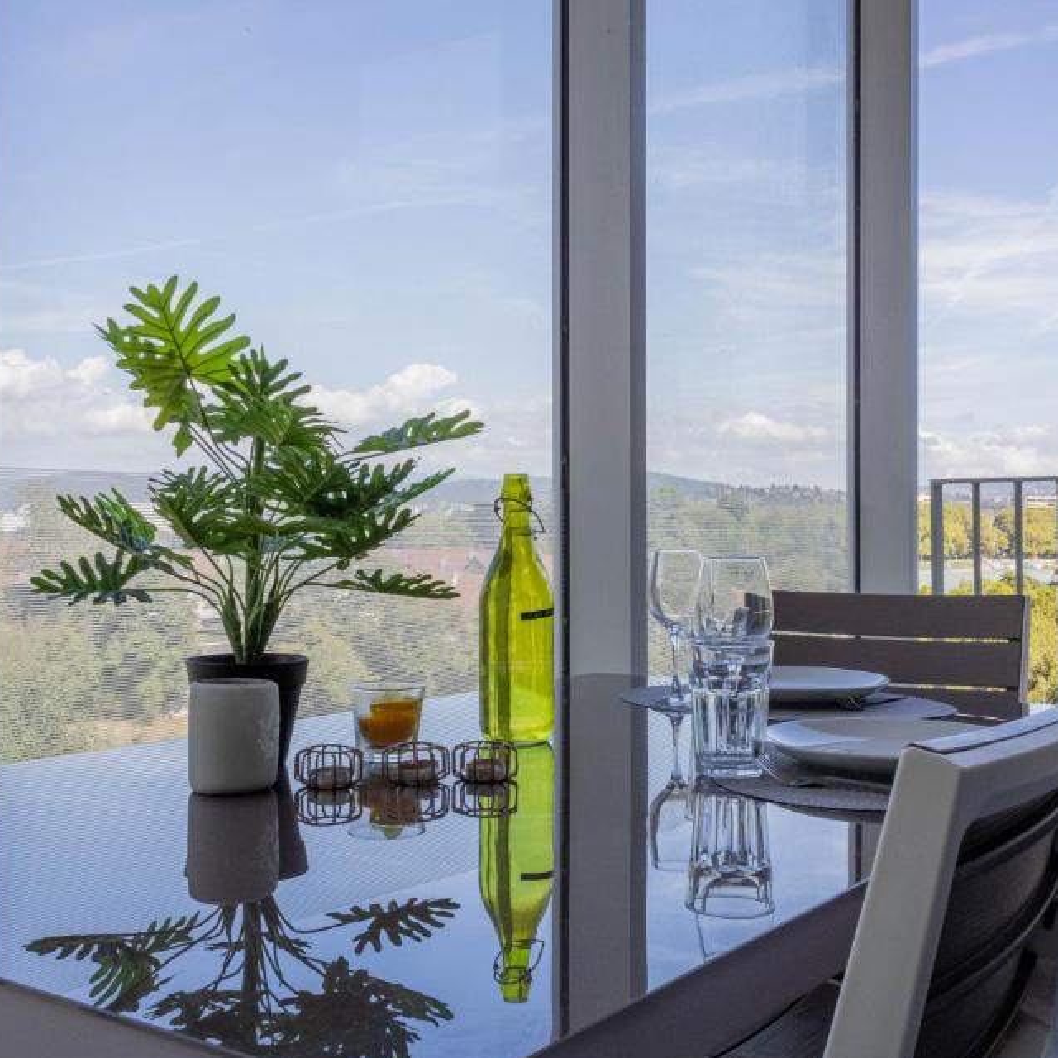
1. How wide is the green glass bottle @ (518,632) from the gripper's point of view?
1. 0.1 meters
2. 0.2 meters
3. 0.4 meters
1
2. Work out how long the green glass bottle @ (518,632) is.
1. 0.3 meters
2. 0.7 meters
1
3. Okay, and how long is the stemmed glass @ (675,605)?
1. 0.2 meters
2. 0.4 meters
1
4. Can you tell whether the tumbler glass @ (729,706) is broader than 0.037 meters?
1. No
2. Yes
2
